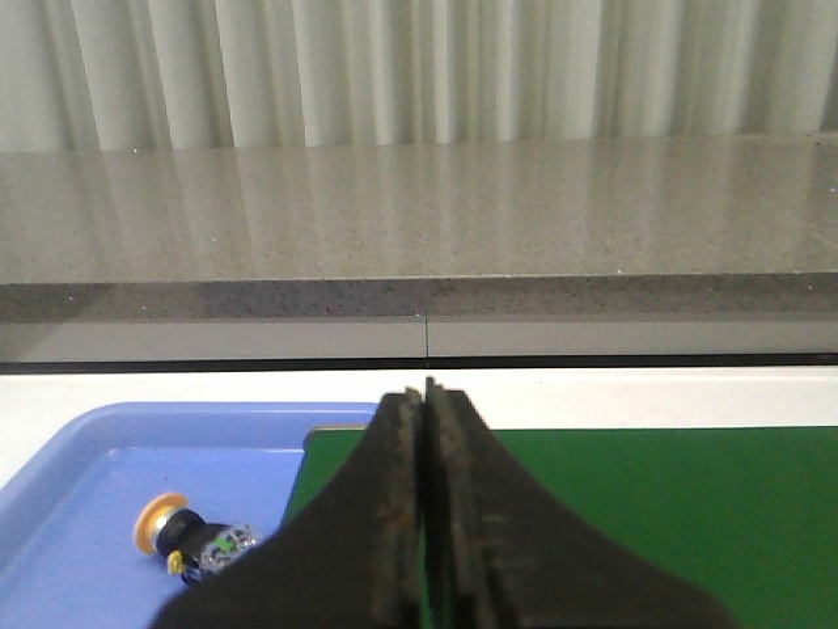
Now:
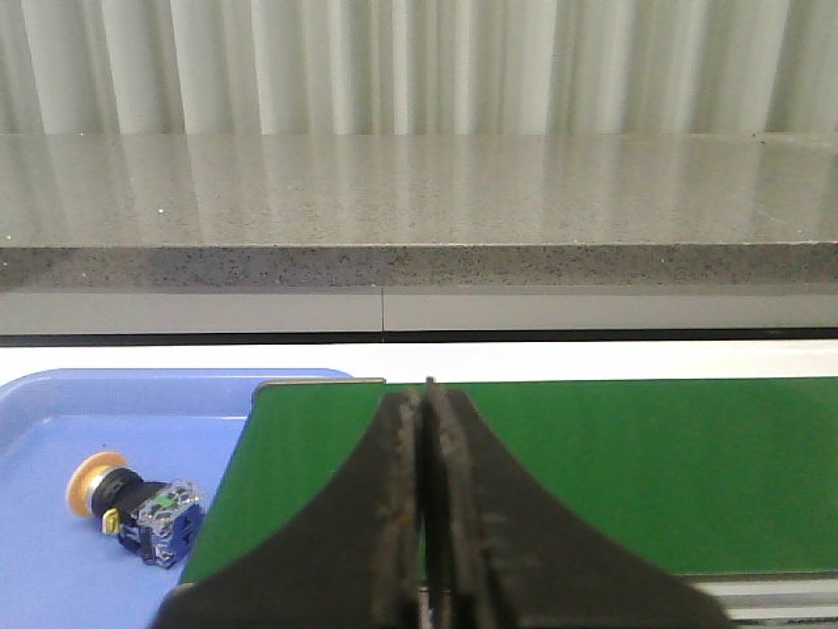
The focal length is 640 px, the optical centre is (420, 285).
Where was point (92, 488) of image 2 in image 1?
[157, 528]
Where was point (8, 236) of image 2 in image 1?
[72, 271]
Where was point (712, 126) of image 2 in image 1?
[765, 125]
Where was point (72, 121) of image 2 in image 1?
[127, 137]
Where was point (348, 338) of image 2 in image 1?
[394, 365]
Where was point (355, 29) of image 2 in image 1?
[397, 40]
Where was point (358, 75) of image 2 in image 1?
[400, 85]
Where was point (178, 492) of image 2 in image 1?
[237, 534]
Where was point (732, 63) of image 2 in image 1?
[785, 62]
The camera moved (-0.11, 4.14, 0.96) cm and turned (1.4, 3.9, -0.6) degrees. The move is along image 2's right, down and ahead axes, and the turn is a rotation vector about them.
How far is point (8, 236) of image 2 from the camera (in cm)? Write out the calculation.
In image 1: (72, 271)
Lens distortion: small
With the camera's turn undone = (72, 271) rotated by (-1.4, -3.9, 0.6) degrees = (14, 282)
Parallax in y = 282 - 236 = 46 px
Pixels from centre = 282 - 285 = -3 px
Depth = (focal length * move down - pixels from centre * move ahead) / parallax = (640 * 4.14 - (-3) * 0.96) / 46 = (2649.6 - (-2.88)) / 46 = 2652.48 / 46 = 57.7 cm
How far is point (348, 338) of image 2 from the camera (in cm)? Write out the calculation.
In image 1: (394, 365)
Lens distortion: small
With the camera's turn undone = (394, 365) rotated by (-1.4, -3.9, 0.6) degrees = (349, 381)
Parallax in y = 381 - 338 = 43 px
Pixels from centre = 381 - 285 = 96 px
Depth = (focal length * move down - pixels from centre * move ahead) / parallax = (640 * 4.14 - 96 * 0.96) / 43 = (2649.6 - 92.16) / 43 = 2557.44 / 43 = 59.5 cm
